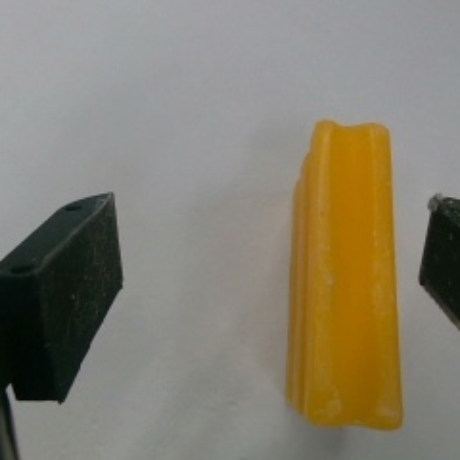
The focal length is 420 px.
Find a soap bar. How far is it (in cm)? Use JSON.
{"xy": [342, 388], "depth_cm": 13.4}
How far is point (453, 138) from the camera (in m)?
0.236
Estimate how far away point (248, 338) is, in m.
0.201
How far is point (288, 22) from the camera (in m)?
0.258
